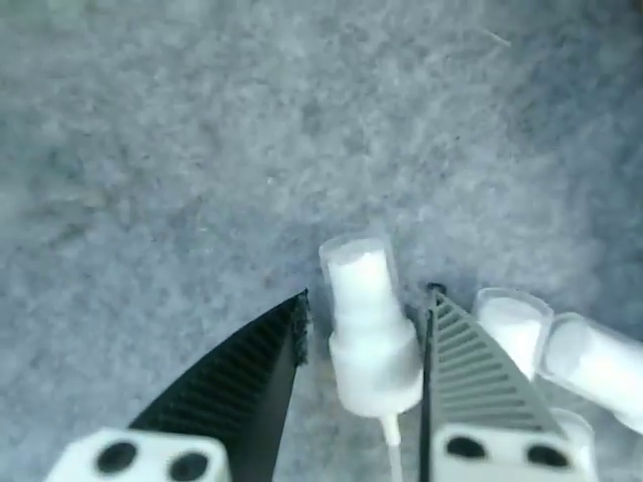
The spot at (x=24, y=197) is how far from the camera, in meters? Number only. 0.117
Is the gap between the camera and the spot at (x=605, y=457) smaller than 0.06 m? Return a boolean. false
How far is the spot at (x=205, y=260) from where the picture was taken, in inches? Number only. 4.6
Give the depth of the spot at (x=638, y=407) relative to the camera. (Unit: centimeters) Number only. 10.1
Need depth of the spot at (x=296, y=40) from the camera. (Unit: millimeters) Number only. 97
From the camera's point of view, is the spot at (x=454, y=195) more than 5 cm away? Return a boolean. true
